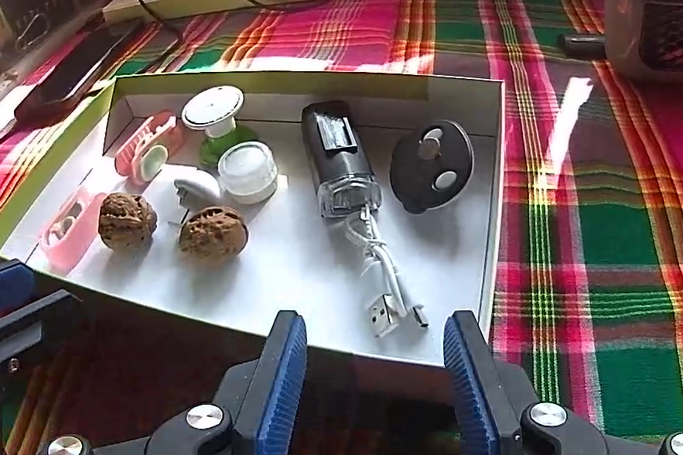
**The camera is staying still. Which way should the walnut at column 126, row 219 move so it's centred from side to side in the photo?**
Right.

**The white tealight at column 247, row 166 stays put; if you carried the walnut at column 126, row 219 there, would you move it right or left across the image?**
Right.

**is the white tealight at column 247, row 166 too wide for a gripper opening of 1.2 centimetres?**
Yes.

